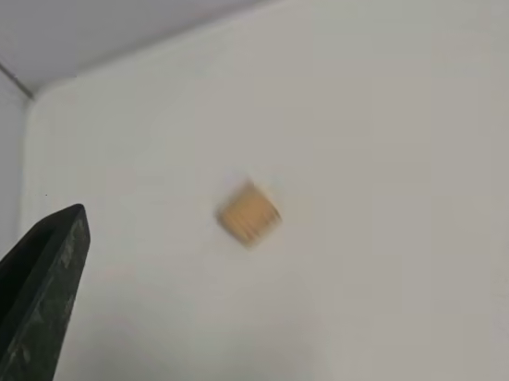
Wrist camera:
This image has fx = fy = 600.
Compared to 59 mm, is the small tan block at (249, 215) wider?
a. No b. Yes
a.
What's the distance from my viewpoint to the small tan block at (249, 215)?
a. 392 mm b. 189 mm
a.
